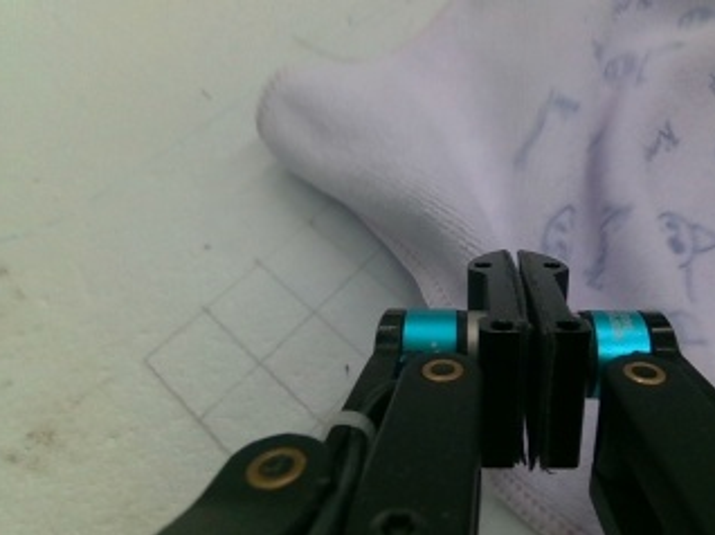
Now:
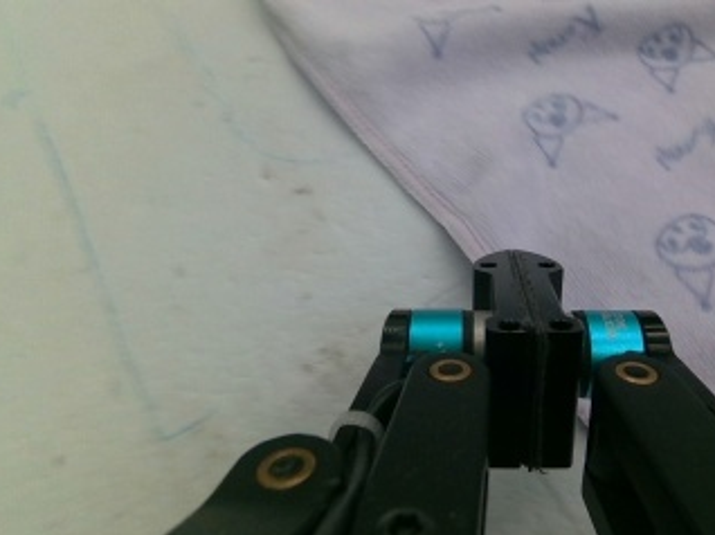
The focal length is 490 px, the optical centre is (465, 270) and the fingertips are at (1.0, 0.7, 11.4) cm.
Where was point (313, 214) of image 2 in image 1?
[12, 295]
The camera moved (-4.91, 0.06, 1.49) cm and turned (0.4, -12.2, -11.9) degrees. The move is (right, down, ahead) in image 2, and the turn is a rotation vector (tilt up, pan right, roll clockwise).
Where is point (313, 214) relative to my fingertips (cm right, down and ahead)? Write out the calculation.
Match in image 1: (12, 295)
Lens distortion: small
With the camera's turn undone = (12, 295) rotated by (-0.4, 12.2, 11.9) degrees = (179, 224)
Disparity in x = 179 − 313 = -134 px
Pixels from centre = 179 − 465 = -286 px
Depth = (focal length × move right − pixels from centre × move ahead) ÷ disparity = (490 × (-4.91) − (-286) × 1.49) ÷ (-134) = (-2405.9 − (-426.14)) ÷ (-134) = -1979.76 ÷ (-134) = 14.8 cm
Right of the camera = (x − centre x) × depth ÷ focal length = (313 − 465) × 14.8 ÷ 490 = -4.6 cm
Down from the camera = (y − centre y) × depth ÷ focal length = (214 − 270) × 14.8 ÷ 490 = -1.7 cm
Offset = (right, down, depth) − fingertips = (-4.6, -1.7, 14.8) − (1.0, 0.7, 11.4) = (-5.6, -2.4, 3.4) cm
Between the fingers? no
